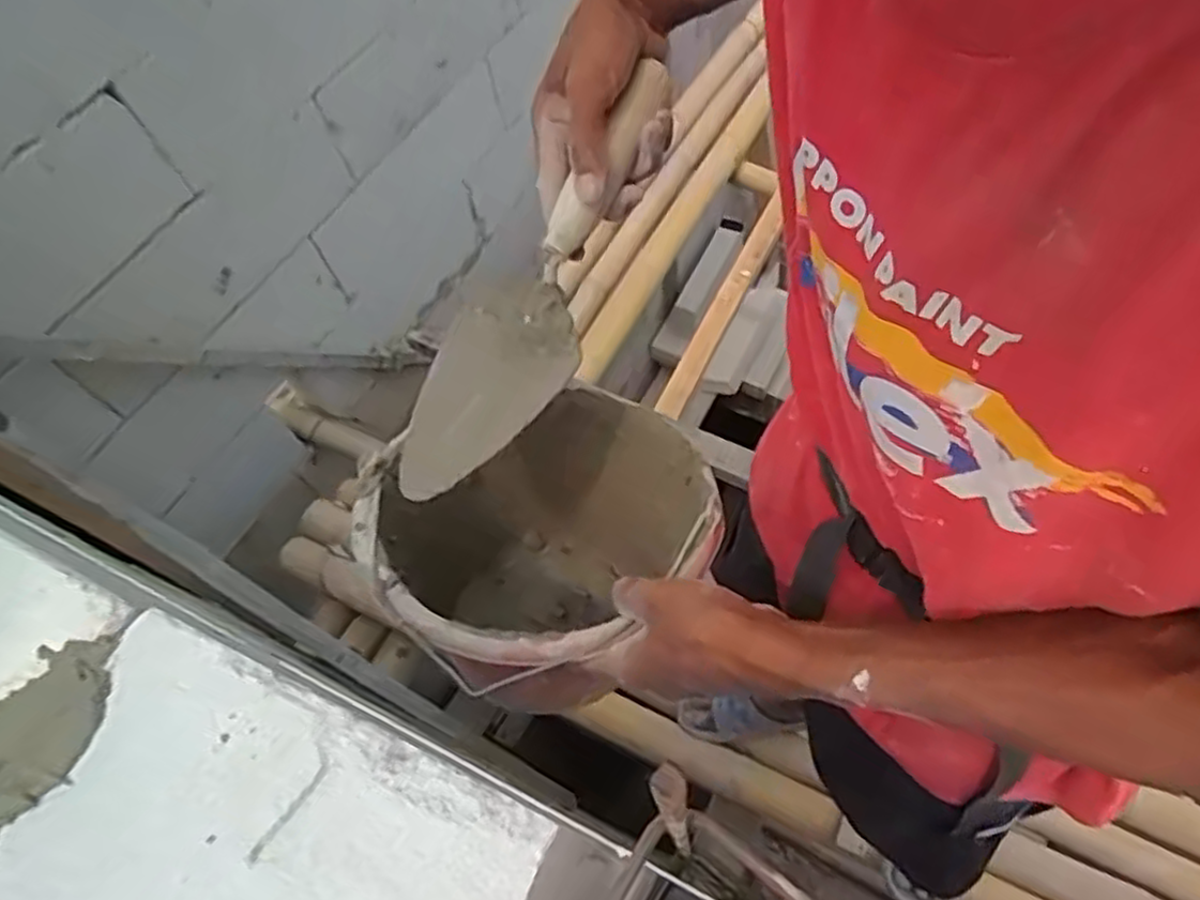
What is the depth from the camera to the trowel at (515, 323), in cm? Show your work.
Edge pixels: (670, 94), (398, 470)
Actual size across the view ~ 29.8 cm
Size in the image = sqrt((670 - 398)**2 + (470 - 94)**2) = 464 px
Focal length ~ 760 px
Depth = focal length * actual size / size in the image = 760 * 29.8 / 464 = 48.8 cm
